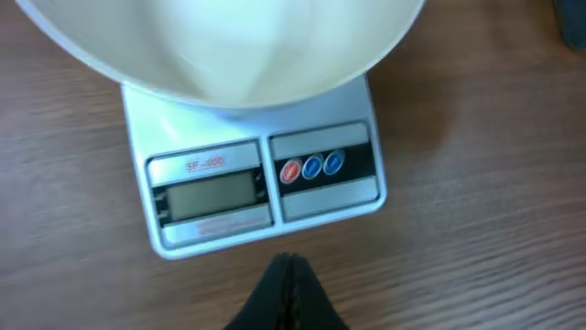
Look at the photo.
Check whether the distance from the camera to the point at <450, 291> exceeds 46 centimetres. Reply YES or NO.
NO
Say the depth of the grey display near <210, 196>. Measure in centimeters. No need to be exact. Say it as you would aloud.
eighteen centimetres
Depth estimate for the scale near <261, 198>, please. Measure in centimeters. No need to be exact. Say it as you would aloud.
eighteen centimetres
the depth at the point at <476, 77> (centimeters)? No need to be exact. Say it as you would aloud.
twenty-four centimetres
Distance from camera to the point at <271, 177>: does it exceed 9 centimetres? Reply YES or NO.
YES
camera to the point at <411, 216> distance pls
Measure in centimeters. No need to be exact. Say it as you would aloud.
twenty-two centimetres
Distance of the point at <180, 275> from the lens (centimeters)? No need to be exact. Say it as you would aloud.
nineteen centimetres
Please give distance of the point at <271, 177> from the point at <37, 124>. Measure in centimeters. No need to be exact. Say it as you would aloud.
fifteen centimetres
